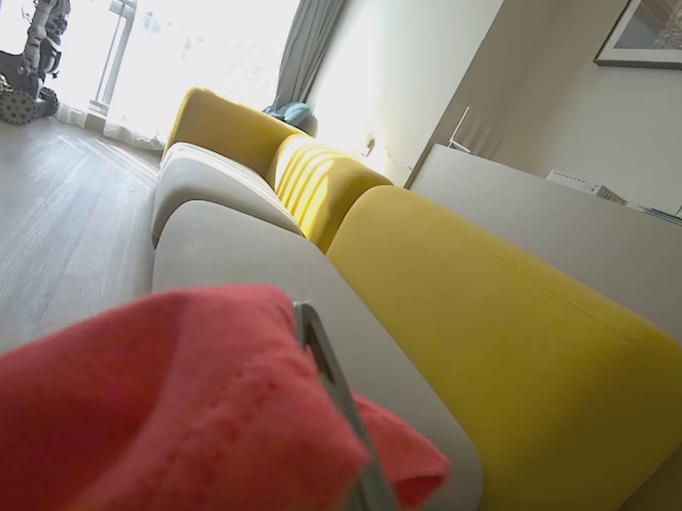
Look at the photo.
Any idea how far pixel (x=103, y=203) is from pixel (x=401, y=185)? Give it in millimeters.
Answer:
It's about 1460 mm.
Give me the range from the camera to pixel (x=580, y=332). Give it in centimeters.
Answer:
88.8 cm.
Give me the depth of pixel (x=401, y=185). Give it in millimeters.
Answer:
The depth is 2174 mm.
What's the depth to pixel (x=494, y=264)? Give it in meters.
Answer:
It's roughly 1.132 m from the lens.
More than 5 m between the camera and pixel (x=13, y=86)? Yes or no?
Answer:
no
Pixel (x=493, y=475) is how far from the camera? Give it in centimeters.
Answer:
Close to 86.3 cm.
